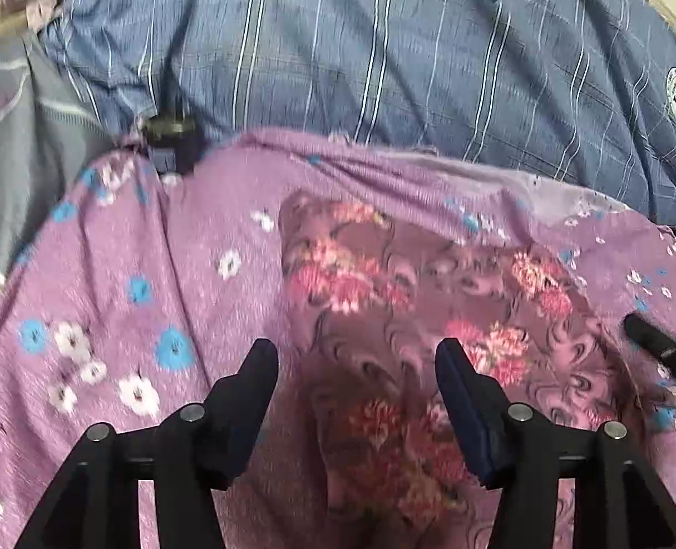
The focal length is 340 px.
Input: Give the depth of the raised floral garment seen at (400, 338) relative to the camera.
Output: Around 17.2cm
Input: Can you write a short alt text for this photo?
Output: Black gripper fingers reach toward a dark maroon floral cloth lying among other patterned fabrics.
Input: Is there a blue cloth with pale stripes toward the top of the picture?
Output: Yes, a blue cloth with pale stripes runs along the top.
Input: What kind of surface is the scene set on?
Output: It is a soft surface covered with rumpled fabric.
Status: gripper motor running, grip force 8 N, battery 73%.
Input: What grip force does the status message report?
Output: 8 N
